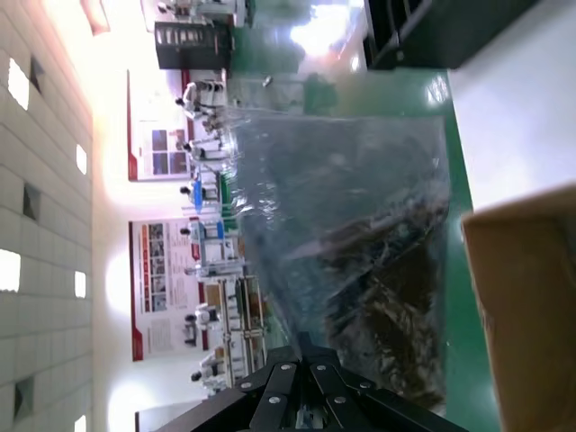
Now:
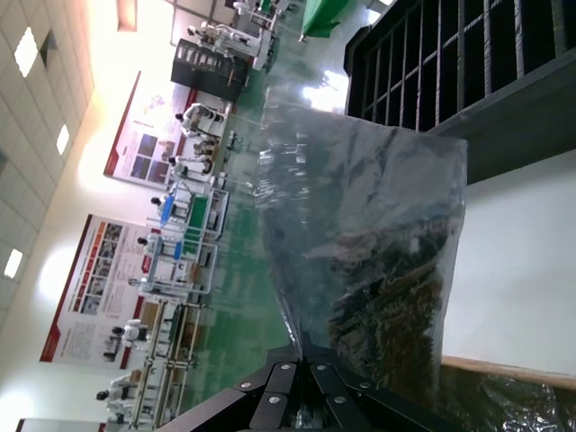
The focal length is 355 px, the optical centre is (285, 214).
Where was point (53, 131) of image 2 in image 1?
[70, 154]
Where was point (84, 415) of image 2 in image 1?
[186, 397]
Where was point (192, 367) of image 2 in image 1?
[267, 332]
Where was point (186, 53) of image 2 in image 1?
[165, 35]
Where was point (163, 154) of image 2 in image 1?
[176, 144]
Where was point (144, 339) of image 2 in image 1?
[216, 319]
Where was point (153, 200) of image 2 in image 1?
[182, 190]
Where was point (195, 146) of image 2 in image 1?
[204, 123]
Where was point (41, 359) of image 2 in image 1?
[134, 360]
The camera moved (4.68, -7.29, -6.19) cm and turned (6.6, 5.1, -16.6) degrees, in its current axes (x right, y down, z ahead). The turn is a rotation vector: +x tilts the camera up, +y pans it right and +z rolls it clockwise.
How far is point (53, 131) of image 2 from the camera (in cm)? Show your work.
In image 1: (70, 154)
Lens distortion: small
Without the rotation = (70, 154) rotated by (-6.6, -5.1, 16.6) degrees = (52, 127)
Shift in y = 127 - 131 = -4 px, too small to triangulate
Depth ≈ 653.2 cm
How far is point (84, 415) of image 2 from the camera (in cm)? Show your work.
In image 1: (186, 397)
Lens distortion: small
Without the rotation = (186, 397) rotated by (-6.6, -5.1, 16.6) degrees = (83, 414)
Shift in x = 83 - 84 = -1 px, too small to triangulate
Depth ≈ 652.3 cm
